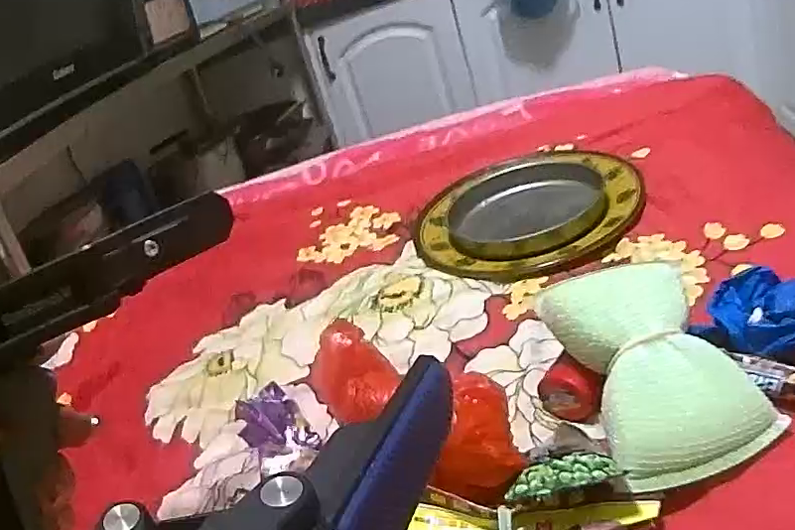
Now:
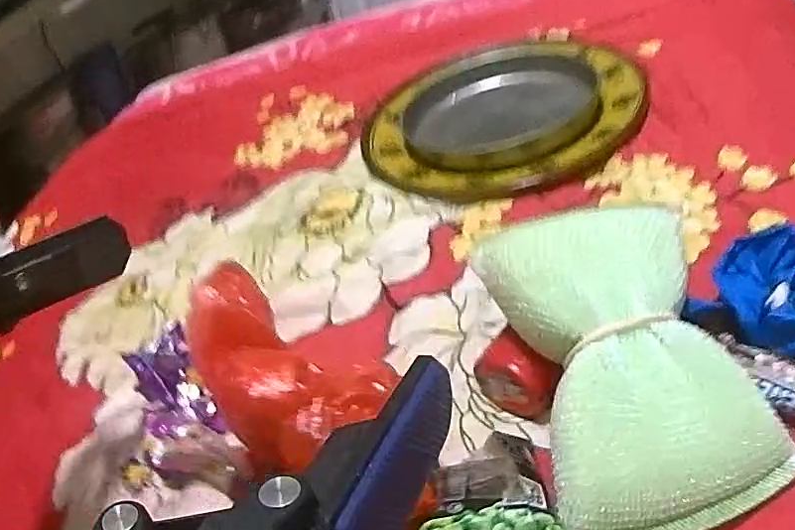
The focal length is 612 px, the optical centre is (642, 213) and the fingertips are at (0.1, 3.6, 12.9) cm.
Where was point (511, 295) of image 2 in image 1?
[566, 325]
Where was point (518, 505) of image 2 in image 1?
[588, 454]
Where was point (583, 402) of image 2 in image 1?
[625, 388]
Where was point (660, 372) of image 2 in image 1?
[677, 366]
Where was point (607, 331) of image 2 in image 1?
[636, 341]
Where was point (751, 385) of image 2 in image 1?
[743, 374]
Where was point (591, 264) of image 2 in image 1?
[619, 300]
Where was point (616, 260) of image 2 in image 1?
[637, 296]
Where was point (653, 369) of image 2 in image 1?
[671, 364]
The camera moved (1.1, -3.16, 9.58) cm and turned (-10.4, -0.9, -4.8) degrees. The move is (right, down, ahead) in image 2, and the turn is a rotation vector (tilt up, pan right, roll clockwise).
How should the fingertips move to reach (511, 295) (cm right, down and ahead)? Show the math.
Same point in image 1: (566, 325)
Lens distortion: small
Corrected for the turn = (566, 325) rotated by (10.4, 0.9, 4.8) degrees = (573, 207)
Shift in y = 207 - 295 = -88 px
Pixels from centre = 207 - 213 = -6 px
Depth = (focal length * move down - pixels from centre * move ahead) / shift = (612 * (-3.16) - (-6) * 9.58) / (-88) = (-1933.92 - (-57.48)) / (-88) = -1876.44 / (-88) = 21.3 cm
Right of the camera = (x - centre x) * depth / focal length = (511 - 642) * 21.3 / 612 = -4.6 cm
Down from the camera = (y - centre y) * depth / focal length = (295 - 213) * 21.3 / 612 = 2.9 cm
From the fingertips = (right, down, depth) - fingertips = (-4.6, 2.9, 21.3) - (0.1, 3.6, 12.9) = (-4.7, -0.7, 8.4) cm
If I closed now, would that point be between the fingertips? no
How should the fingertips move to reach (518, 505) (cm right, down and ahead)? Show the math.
Same point in image 1: (588, 454)
Lens distortion: noticeable, but triangulation still works here
Corrected for the turn = (588, 454) rotated by (10.4, 0.9, 4.8) degrees = (586, 328)
Shift in y = 328 - 505 = -177 px
Pixels from centre = 328 - 213 = 115 px
Depth = (focal length * move down - pixels from centre * move ahead) / shift = (612 * (-3.16) - 115 * 9.58) / (-177) = (-1933.92 - 1101.7) / (-177) = -3035.62 / (-177) = 17.2 cm
Right of the camera ≈ -3.8 cm
Down from the camera ≈ 9.2 cm
From the fingertips = (right, down, depth) - fingertips = (-3.8, 9.2, 17.2) - (0.1, 3.6, 12.9) = (-3.9, 5.6, 4.3) cm
If I closed now, would that point be between the fingertips? no
